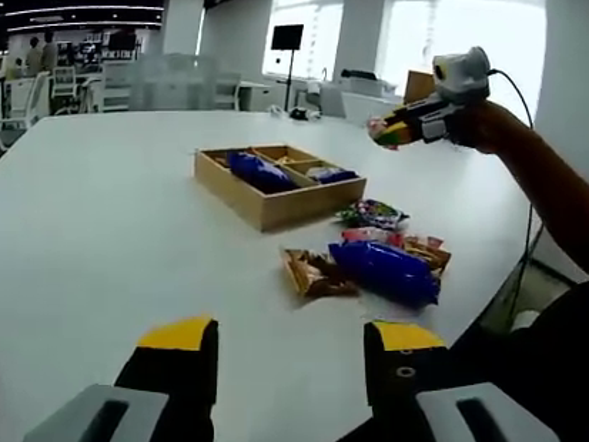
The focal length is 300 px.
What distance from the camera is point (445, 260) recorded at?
0.322 metres

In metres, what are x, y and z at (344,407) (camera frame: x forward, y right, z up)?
(0.172, 0.034, -0.127)

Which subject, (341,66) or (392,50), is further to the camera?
(341,66)

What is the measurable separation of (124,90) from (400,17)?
113.87 inches

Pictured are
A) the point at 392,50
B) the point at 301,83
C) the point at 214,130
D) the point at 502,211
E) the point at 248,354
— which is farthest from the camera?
the point at 301,83

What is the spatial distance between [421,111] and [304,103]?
325.3 cm

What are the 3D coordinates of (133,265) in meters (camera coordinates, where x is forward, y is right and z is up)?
(0.260, -0.156, -0.048)

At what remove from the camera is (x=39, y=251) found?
0.231 metres

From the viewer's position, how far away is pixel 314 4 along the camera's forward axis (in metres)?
3.243

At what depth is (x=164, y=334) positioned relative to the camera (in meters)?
0.094

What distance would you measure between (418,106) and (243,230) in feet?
0.993

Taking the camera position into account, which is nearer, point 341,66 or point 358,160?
point 358,160

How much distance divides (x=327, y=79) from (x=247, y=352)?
143.37 inches

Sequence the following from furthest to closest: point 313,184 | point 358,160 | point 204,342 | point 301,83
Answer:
point 301,83
point 358,160
point 313,184
point 204,342

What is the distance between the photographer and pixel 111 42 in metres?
4.247

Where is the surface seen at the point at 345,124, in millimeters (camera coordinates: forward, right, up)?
(1316, 240, 439)

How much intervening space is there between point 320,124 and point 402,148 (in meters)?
0.379

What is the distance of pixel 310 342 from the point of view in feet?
0.732

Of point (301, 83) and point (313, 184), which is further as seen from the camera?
point (301, 83)

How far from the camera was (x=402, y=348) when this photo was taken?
9.0cm

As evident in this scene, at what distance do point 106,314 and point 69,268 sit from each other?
0.255 feet

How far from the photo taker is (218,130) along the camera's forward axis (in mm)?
826

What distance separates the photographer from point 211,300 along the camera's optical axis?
24.7cm
